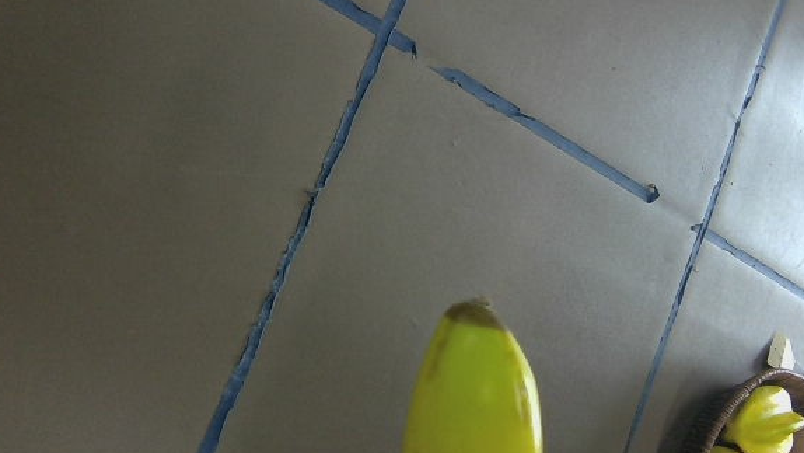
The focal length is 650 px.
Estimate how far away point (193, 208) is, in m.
0.347
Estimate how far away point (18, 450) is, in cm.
31.4
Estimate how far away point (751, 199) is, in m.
0.669
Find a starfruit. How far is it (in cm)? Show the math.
Position in the image: (764, 424)
Edges: (743, 405), (792, 444)
Apparent size = √((792 - 743)² + (444 - 405)²) = 63 px
Physical size ≈ 6.3 cm
Depth = focal length × physical size / apparent size = 650 × 6.3 / 63 = 65.0 cm
